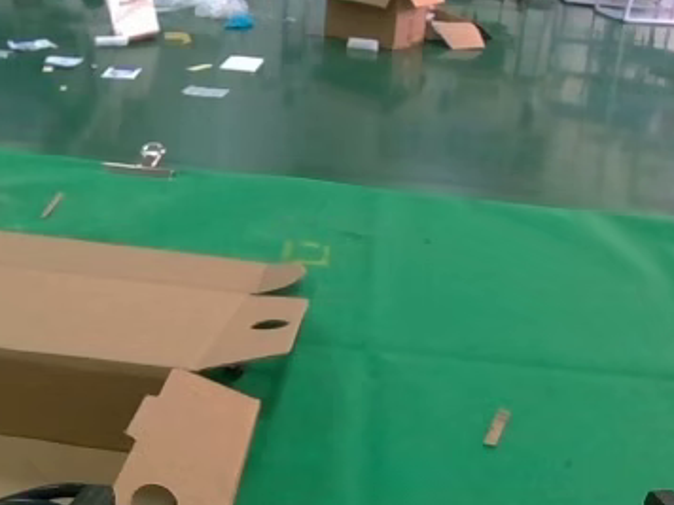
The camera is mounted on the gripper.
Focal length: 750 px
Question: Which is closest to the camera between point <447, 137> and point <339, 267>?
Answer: point <339, 267>

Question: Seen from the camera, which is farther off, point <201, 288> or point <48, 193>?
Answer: point <48, 193>

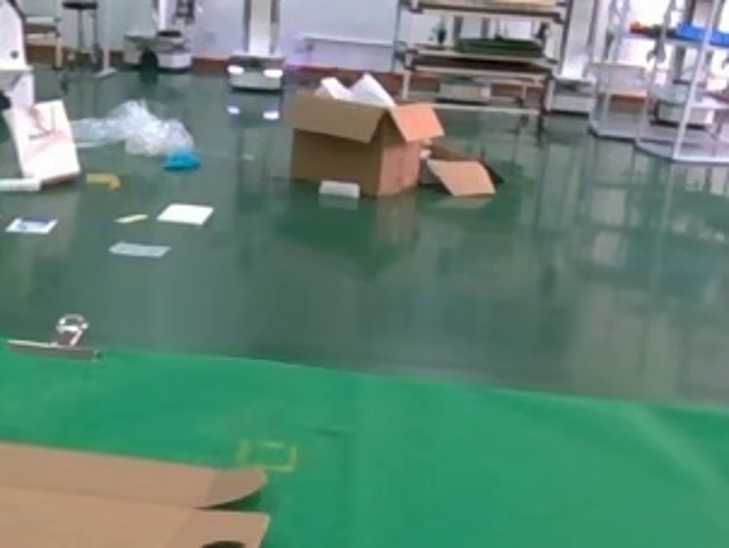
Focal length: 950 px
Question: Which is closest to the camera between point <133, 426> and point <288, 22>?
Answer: point <133, 426>

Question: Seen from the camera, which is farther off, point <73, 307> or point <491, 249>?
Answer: point <491, 249>

